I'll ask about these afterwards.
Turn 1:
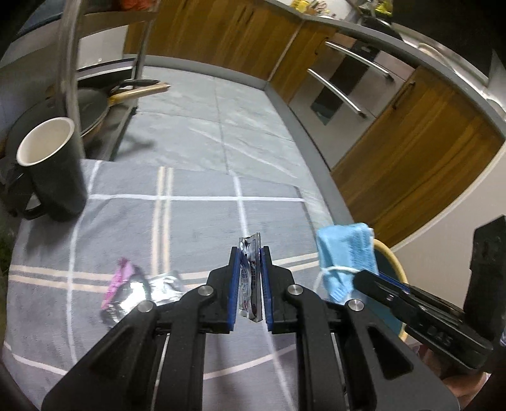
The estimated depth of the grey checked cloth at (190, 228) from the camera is 25.3 cm.
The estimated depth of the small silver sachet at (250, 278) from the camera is 11.2 cm.
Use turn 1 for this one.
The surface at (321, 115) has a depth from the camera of 84.4 cm.
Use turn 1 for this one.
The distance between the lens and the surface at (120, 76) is 42.6 cm.
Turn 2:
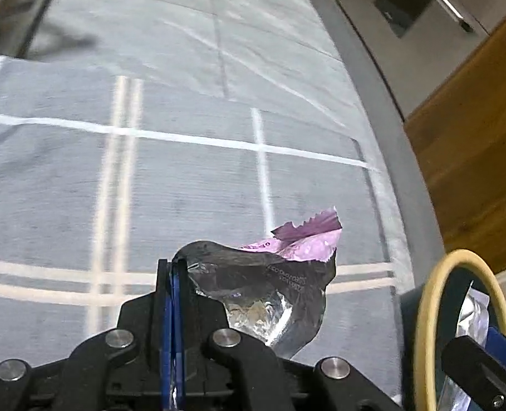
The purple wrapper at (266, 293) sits 12.8 cm from the camera.
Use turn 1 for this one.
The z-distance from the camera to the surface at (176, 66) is 109.1 cm.
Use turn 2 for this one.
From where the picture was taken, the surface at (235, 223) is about 25.8 cm away.
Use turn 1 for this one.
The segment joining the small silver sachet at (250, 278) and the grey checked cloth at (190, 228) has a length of 16.4 cm.
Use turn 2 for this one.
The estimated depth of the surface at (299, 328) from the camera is 13.1 cm.
